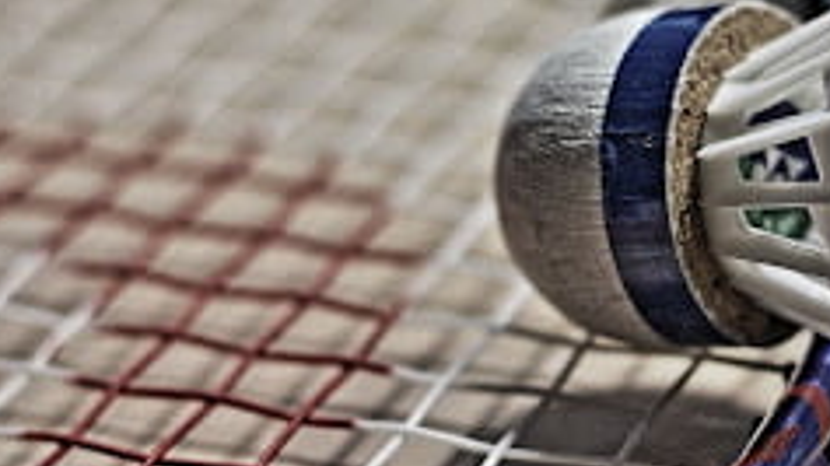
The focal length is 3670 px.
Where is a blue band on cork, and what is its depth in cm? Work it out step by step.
Location: (649, 176)
Edge pixels: (649, 22), (660, 334)
Size in pixels = √((660 − 649)² + (334 − 22)²) = 312 px
True size ≈ 2.4 cm
Depth = focal length × true size ÷ size in pixels = 3670 × 2.4 ÷ 312 = 28.2 cm
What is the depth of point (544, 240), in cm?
28.5
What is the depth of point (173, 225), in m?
0.344
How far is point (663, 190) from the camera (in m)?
0.278
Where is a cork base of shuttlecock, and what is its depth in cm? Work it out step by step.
Location: (628, 176)
Edge pixels: (625, 338), (639, 12)
Size in pixels = √((639 − 625)² + (338 − 12)²) = 326 px
True size ≈ 2.5 cm
Depth = focal length × true size ÷ size in pixels = 3670 × 2.5 ÷ 326 = 28.1 cm
